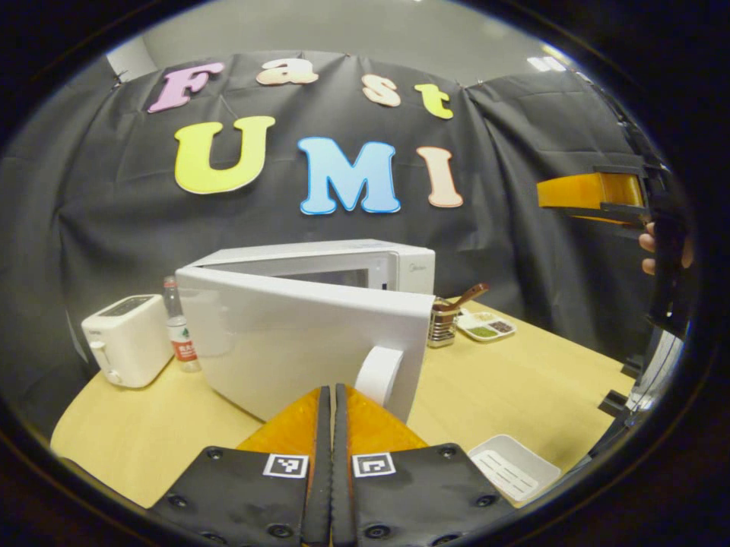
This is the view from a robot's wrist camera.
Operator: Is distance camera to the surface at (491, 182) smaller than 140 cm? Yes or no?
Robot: Yes.
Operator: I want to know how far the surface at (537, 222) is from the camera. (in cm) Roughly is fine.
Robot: 91 cm, roughly.
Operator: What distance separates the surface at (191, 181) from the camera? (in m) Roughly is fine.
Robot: Its depth is about 0.57 m.
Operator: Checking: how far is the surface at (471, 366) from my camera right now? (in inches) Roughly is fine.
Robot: The surface at (471, 366) sits about 19 in away.
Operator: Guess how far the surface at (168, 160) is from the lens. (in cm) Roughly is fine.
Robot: Depth: 51 cm.
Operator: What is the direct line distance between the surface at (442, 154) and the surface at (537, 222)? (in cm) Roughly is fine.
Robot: Somewhere around 56 cm.
